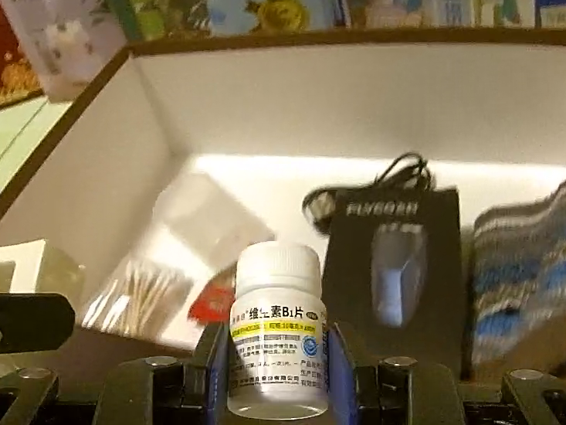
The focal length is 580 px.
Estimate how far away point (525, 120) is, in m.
0.38
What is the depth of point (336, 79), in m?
0.40
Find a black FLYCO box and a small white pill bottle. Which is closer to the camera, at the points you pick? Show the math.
Black FLYCO box: pixel (392, 278), depth ~ 31.1 cm
Small white pill bottle: pixel (276, 324), depth ~ 13.6 cm
Compare the depths: 13.6 < 31.1
Closer: small white pill bottle
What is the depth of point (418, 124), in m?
0.41
